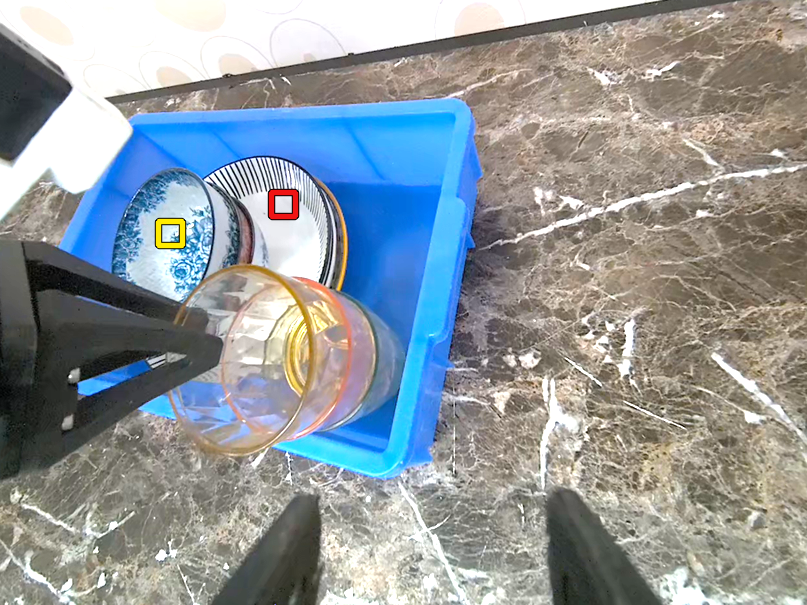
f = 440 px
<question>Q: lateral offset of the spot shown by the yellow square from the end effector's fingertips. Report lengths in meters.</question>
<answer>Laterally, the spot shown by the yellow square lies away from the gripper tips by 0.222 m left.</answer>
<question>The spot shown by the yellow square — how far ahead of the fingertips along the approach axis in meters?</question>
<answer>The approach-axis offset between the TCP and the spot shown by the yellow square is 0.286 m.</answer>
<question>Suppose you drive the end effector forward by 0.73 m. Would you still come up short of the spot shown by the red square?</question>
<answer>No</answer>
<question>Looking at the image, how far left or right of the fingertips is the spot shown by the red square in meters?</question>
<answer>The horizontal offset in the image from the tool tip to the spot shown by the red square is 0.138 m left.</answer>
